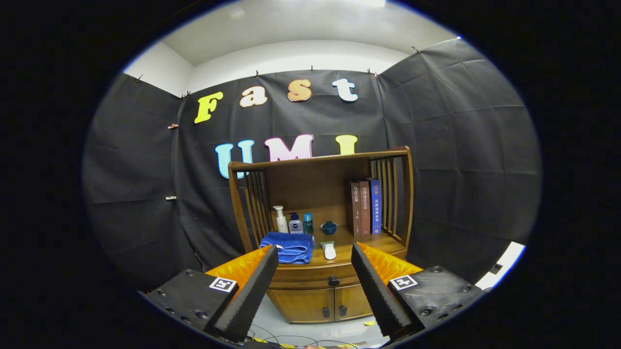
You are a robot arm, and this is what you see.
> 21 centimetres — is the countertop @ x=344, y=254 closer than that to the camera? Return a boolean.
False
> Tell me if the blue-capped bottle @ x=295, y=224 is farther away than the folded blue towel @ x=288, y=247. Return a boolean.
True
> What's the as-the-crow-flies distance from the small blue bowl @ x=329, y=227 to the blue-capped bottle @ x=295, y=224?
15 centimetres.
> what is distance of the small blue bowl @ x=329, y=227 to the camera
69 centimetres.
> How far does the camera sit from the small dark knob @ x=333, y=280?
43 centimetres.
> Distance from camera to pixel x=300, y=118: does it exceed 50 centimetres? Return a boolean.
True
